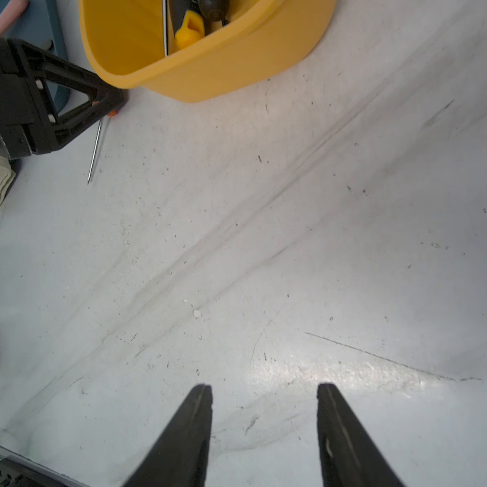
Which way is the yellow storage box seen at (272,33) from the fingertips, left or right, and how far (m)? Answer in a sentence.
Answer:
The left/right displacement of the yellow storage box seen at (272,33) relative to the tool tip is 0.004 m right.
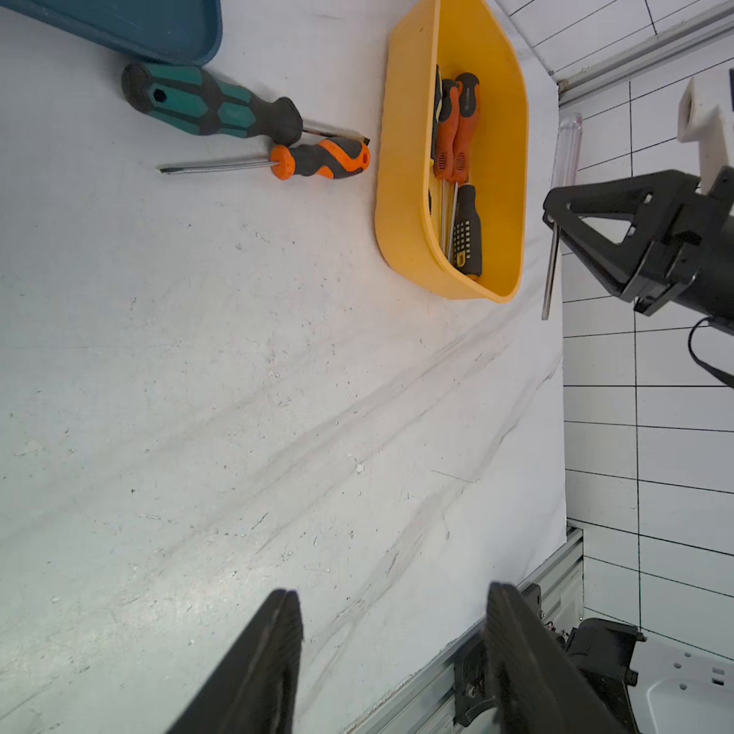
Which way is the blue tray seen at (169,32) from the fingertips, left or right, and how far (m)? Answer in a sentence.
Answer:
The left/right displacement of the blue tray seen at (169,32) relative to the tool tip is 0.117 m left.
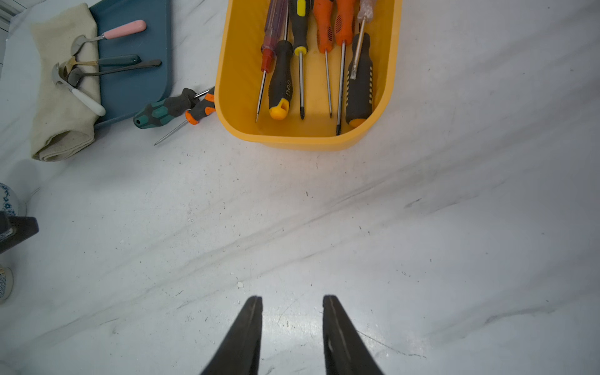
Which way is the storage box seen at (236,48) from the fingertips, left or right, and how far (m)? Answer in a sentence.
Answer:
The left/right displacement of the storage box seen at (236,48) relative to the tool tip is 0.062 m left.
